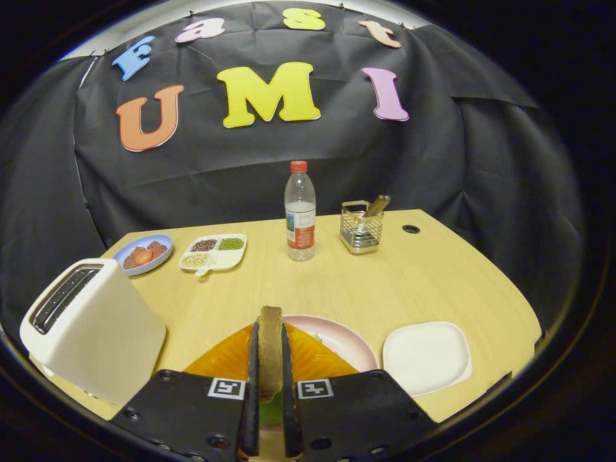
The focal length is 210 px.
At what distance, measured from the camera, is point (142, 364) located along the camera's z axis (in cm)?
13.9

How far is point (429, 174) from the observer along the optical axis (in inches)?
31.00

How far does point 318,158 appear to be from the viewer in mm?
736

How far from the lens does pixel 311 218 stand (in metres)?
0.43

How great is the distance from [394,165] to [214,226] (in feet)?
2.53

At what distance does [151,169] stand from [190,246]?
45.0 centimetres

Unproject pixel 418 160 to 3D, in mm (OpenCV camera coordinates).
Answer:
(501, -355, 765)

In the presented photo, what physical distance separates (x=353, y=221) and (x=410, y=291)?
0.719ft

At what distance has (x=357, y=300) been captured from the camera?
344mm

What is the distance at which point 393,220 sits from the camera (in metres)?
0.66

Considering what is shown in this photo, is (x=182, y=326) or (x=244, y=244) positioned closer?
(x=182, y=326)

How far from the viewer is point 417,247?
495mm

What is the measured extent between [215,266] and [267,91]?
71.6 cm

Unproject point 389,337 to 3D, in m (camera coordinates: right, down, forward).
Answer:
(0.130, 0.178, 0.252)

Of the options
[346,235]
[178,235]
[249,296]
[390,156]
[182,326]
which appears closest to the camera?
[182,326]

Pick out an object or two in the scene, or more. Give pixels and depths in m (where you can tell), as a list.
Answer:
- smooth white toaster [92, 326]
- square white tray [427, 356]: 0.204 m
- pink plate [346, 339]: 0.239 m

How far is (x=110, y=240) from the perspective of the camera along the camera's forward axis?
630 millimetres

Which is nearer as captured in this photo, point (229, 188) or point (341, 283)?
point (341, 283)
